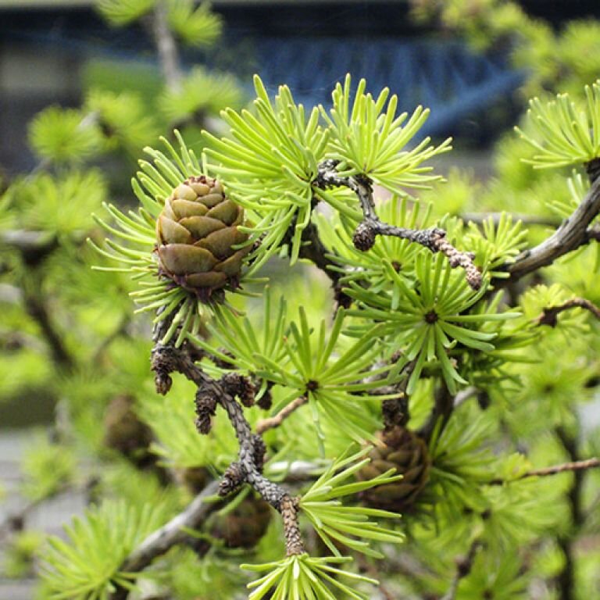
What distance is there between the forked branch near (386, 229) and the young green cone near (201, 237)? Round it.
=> My estimate is 4 centimetres.
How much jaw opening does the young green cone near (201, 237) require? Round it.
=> roughly 2 centimetres
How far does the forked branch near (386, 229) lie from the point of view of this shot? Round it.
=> Depth: 24 centimetres.
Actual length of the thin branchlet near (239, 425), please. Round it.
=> I'd put the thin branchlet near (239, 425) at 5 centimetres.
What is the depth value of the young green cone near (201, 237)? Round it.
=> 25 centimetres or so.
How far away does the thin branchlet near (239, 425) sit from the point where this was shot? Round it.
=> Depth: 25 centimetres.
